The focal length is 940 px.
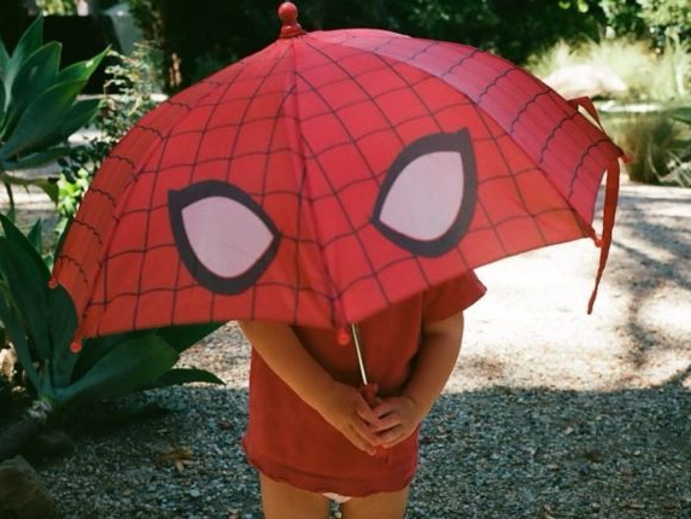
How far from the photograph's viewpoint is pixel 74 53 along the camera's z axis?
70.8 ft

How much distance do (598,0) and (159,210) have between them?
18.3 meters

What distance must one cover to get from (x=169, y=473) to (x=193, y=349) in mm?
1380

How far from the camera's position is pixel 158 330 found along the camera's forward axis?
302 centimetres

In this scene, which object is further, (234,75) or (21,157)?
(21,157)

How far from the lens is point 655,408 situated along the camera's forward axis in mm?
3635

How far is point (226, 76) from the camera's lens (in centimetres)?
168

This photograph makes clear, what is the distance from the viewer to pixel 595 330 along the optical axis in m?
4.63

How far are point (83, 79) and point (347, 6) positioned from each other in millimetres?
11721

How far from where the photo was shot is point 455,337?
180 centimetres

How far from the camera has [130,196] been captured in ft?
5.16

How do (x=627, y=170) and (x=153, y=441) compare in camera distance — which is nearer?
(x=153, y=441)

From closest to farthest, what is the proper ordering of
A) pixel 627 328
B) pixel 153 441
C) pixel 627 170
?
pixel 153 441 < pixel 627 328 < pixel 627 170

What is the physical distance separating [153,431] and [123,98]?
4373 mm

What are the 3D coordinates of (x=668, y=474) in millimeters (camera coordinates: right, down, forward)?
(1053, 701, 3072)

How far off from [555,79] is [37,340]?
40.4ft

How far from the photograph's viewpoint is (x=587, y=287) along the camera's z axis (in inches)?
211

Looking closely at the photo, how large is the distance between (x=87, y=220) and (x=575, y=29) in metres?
17.7

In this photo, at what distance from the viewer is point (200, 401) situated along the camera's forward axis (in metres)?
3.70

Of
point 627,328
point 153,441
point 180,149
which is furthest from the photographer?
point 627,328

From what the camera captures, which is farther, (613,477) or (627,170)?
(627,170)

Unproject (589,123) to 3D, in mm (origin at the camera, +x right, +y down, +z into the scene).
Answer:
(479, -267, 1855)

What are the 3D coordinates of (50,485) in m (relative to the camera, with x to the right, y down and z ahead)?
(-0.92, 0.70, 2.92)
